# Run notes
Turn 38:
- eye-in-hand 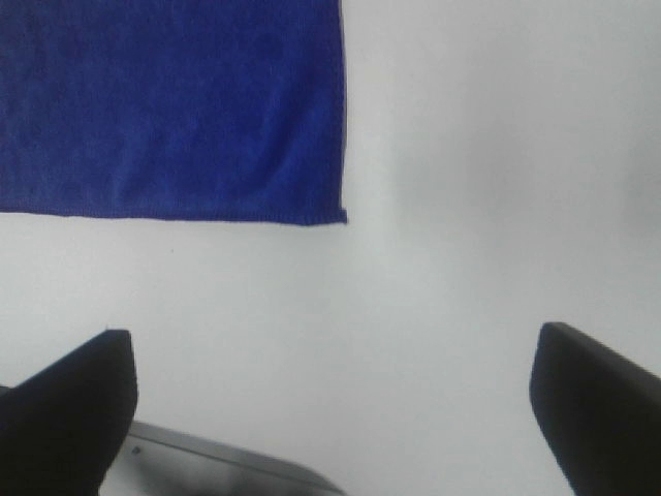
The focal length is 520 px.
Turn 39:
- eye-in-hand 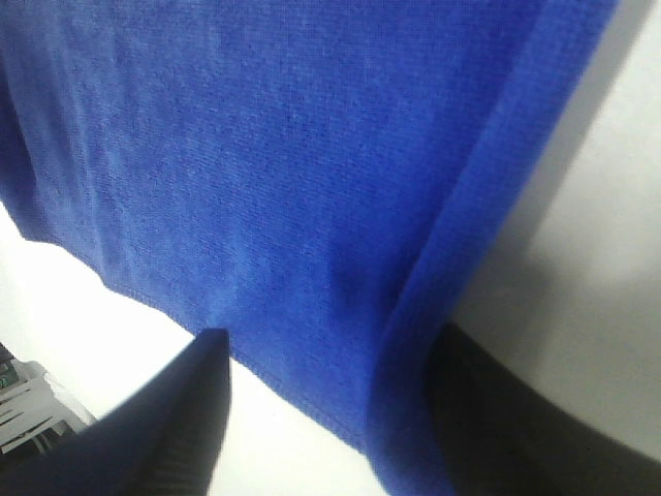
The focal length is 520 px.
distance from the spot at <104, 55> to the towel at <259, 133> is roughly 0.058 m
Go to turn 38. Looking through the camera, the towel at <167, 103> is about 0.227 m away.
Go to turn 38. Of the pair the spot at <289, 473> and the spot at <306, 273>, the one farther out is the spot at <289, 473>.
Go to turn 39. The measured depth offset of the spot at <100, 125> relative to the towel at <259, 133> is 0.039 m.
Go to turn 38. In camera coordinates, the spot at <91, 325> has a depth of 0.280 m.
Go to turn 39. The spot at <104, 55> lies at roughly 0.139 m from the camera.
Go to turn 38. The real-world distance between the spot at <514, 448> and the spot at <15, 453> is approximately 0.191 m.
